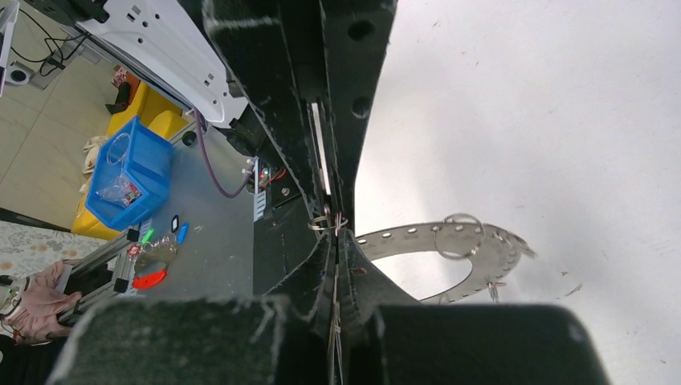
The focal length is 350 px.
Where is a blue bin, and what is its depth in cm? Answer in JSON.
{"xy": [136, 148], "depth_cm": 80.4}
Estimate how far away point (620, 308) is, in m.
0.282
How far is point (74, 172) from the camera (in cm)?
251.7
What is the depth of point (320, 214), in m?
0.163
